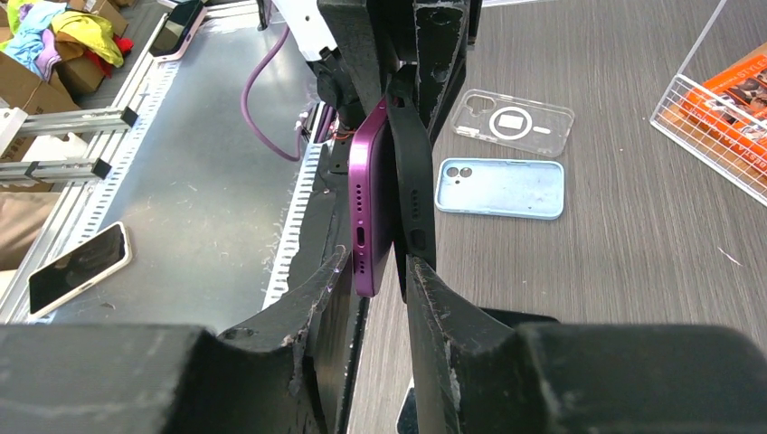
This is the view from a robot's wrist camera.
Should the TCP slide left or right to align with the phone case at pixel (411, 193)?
right
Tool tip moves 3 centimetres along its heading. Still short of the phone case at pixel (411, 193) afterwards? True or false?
False.
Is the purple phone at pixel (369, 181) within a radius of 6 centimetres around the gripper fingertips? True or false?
True.
